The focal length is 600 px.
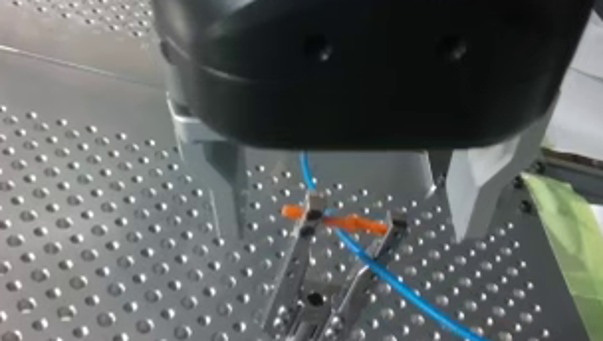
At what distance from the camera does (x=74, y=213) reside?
363 millimetres

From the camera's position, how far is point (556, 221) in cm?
48.6

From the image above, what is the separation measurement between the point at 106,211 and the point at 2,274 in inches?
2.76

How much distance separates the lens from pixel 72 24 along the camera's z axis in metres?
0.513

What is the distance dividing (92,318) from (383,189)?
0.769 ft

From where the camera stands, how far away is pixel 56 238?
34.6 centimetres

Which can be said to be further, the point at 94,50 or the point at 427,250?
the point at 94,50

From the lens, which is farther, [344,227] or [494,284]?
[494,284]

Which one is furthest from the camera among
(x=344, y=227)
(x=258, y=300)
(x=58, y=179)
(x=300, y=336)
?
(x=58, y=179)

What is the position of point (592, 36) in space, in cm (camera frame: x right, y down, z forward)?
(42.0, -19.3, 88.1)

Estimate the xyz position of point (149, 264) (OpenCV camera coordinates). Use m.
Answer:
(-0.088, 0.055, 0.349)

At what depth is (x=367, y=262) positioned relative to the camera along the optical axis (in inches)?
7.38

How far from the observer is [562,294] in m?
0.426

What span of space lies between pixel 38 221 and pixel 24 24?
216 millimetres

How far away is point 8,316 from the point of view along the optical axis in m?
0.302

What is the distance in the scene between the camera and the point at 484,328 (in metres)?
0.381

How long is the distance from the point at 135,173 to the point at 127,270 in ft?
0.269

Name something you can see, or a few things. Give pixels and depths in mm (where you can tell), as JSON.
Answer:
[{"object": "orange-tabbed fork clip", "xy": [344, 223], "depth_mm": 178}, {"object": "blue cable", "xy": [433, 312]}]
